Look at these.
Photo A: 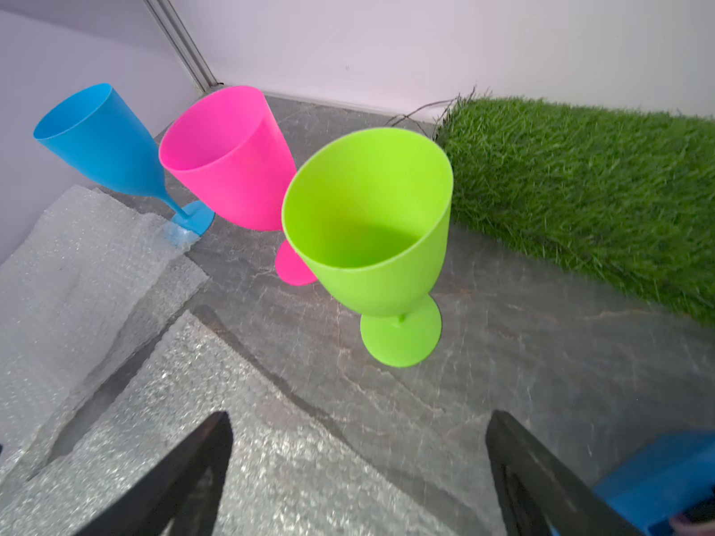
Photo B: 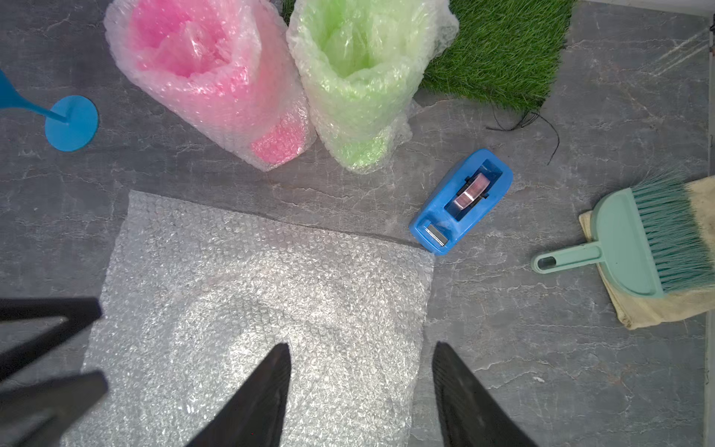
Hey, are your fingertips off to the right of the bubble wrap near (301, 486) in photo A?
yes
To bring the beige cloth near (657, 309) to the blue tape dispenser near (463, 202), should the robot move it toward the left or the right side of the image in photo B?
left
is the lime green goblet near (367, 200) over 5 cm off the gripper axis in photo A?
no
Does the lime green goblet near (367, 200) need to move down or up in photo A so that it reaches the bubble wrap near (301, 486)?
down
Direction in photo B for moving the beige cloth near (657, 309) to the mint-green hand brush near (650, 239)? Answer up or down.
up
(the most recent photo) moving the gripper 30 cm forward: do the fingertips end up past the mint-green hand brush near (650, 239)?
yes
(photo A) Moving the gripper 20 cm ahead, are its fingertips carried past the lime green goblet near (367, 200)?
yes
